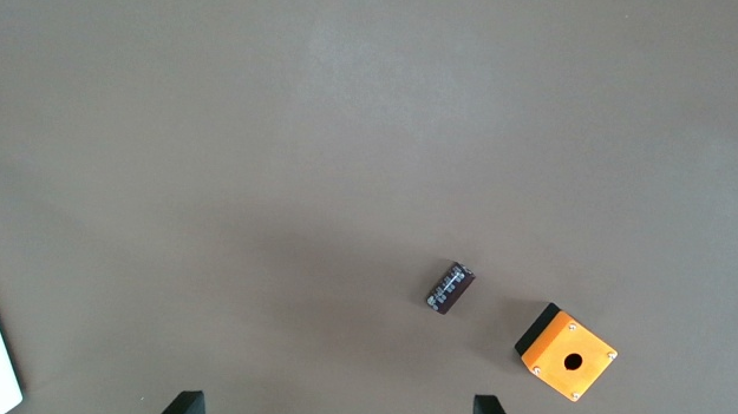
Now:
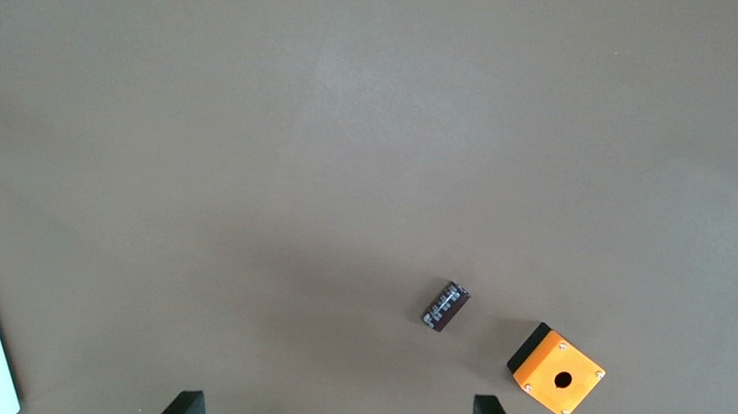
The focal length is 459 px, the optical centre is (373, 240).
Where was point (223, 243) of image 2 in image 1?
[220, 227]
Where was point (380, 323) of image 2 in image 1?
[383, 307]
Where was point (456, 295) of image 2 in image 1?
[460, 276]
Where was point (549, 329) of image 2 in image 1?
[558, 310]
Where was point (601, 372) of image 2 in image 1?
[613, 353]
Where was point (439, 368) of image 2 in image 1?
[445, 352]
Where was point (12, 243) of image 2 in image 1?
[6, 232]
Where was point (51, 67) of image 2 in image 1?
[36, 49]
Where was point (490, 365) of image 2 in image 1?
[498, 347]
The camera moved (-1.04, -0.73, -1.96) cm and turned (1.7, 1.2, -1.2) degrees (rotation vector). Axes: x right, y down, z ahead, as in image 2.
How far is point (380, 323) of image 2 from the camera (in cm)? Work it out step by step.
Same point in image 1: (383, 307)
Lens distortion: small
Corrected for the turn = (383, 307) rotated by (-1.7, -1.2, 1.2) degrees = (372, 321)
Shift in x = 372 − 380 = -8 px, too small to triangulate
Depth by eye ≈ 60.4 cm
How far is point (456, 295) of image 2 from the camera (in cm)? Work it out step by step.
Same point in image 1: (460, 276)
Lens distortion: small
Corrected for the turn = (460, 276) rotated by (-1.7, -1.2, 1.2) degrees = (449, 291)
Shift in x = 449 − 456 = -7 px, too small to triangulate
Depth by eye ≈ 57.6 cm
